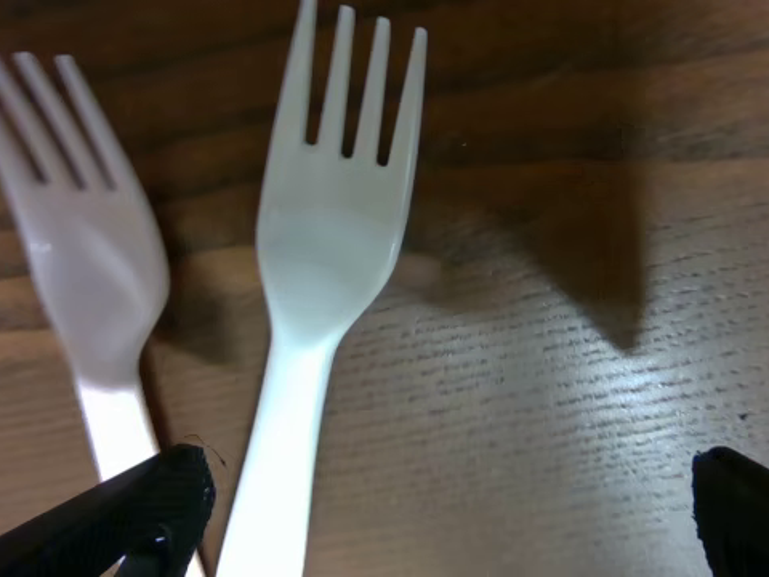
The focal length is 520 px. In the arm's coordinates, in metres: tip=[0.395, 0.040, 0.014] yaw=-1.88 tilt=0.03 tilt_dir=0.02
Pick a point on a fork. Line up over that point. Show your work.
Fork: at (72, 189)
Where the gripper would land: (441, 391)
Offset right in the picture ~ -0.070 m
Offset up in the picture ~ 0.046 m
Picture right, in the arm's axes = (cos(yaw), sin(yaw)) = (cos(-1.88), sin(-1.88)) = (-0.304, -0.953)
Picture up, in the arm's axes = (-sin(yaw), cos(yaw)) = (0.953, -0.304)
Move = offset right * picture right + offset up * picture up = -0.070 * (-0.304, -0.953) + 0.046 * (0.953, -0.304) = (0.065, 0.053) m
Target = tip + move = (0.395, 0.040) + (0.065, 0.053) = (0.460, 0.093) m
Length of the move = sqrt(0.065**2 + 0.053**2) = 0.084 m
Lined up to begin with (within 0.02 m)? 0.084 >= 0.02, so no
